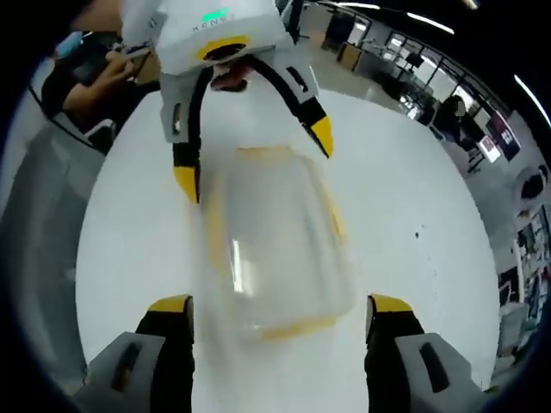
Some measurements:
### Depth-wise, which is further back, the spot at (x=399, y=310) or the spot at (x=213, y=126)? Return JSON.
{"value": "spot at (x=213, y=126)"}

### Depth of the container seen at (x=275, y=249) from the viewer, in centimeters? Return JSON.
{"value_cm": 21.6}

### How much farther into the scene does the spot at (x=332, y=79) lie than the spot at (x=357, y=118), in centimeters? Return JSON.
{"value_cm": 218.1}

### what depth is the spot at (x=342, y=270) at
I need it in centimeters. Return JSON.
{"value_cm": 21.6}

### Between the spot at (x=174, y=135) and the spot at (x=388, y=282), which is nearer the lens? Return JSON.
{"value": "spot at (x=174, y=135)"}

### Not the pixel distance, the real one: how far is the spot at (x=332, y=79) from the container seen at (x=275, y=249), in centimeters? Return JSON.
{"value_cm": 359.6}

### I'd like to know the distance between the spot at (x=357, y=118) and the spot at (x=388, y=282). I need it in centimeters. Return JSON.
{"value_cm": 42.4}

